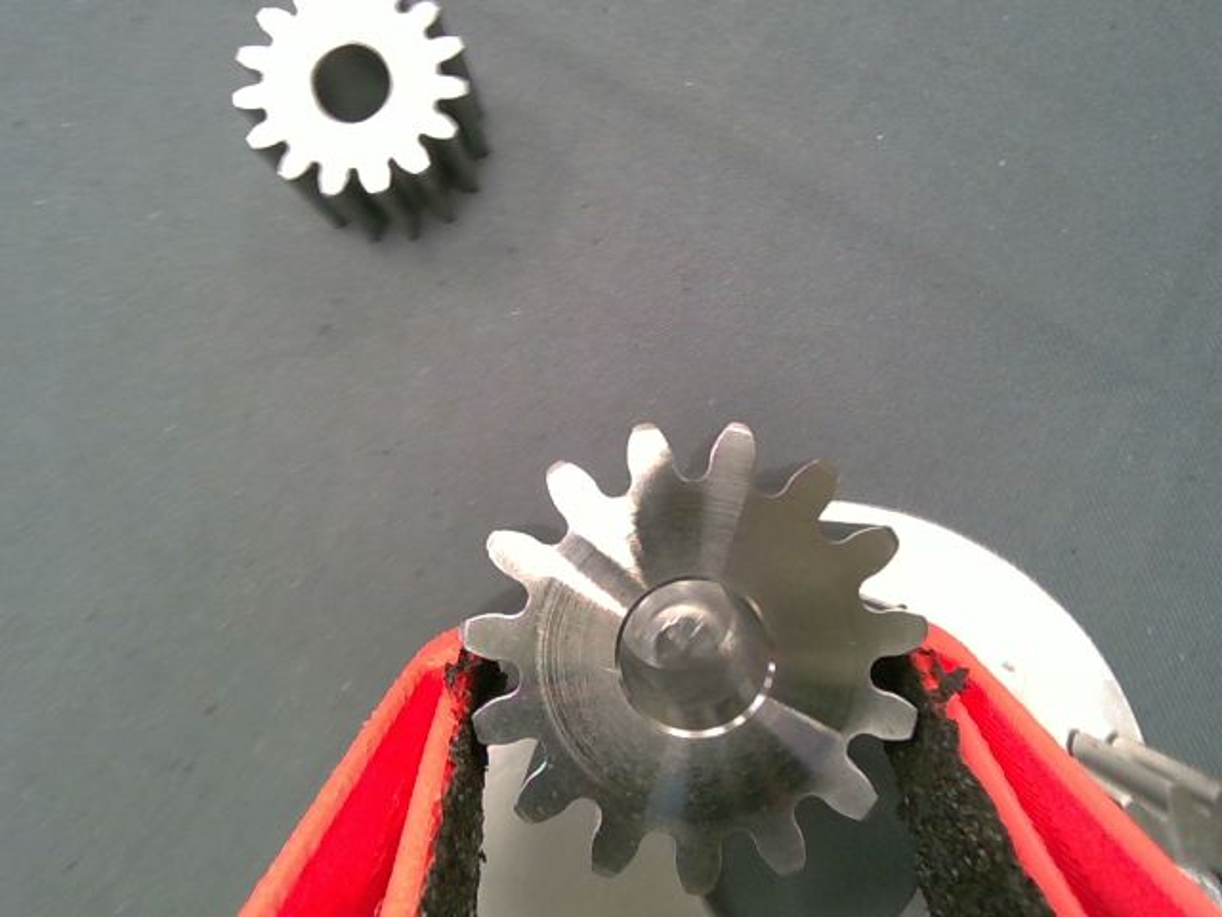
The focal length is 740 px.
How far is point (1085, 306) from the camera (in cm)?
15.4
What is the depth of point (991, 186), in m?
0.155
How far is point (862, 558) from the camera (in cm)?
8.0
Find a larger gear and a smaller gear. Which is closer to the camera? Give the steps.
Larger gear: pixel (694, 644), depth ≈ 7.8 cm
Smaller gear: pixel (363, 94), depth ≈ 13.7 cm
Compare the depths: 7.8 < 13.7
Closer to the camera: larger gear
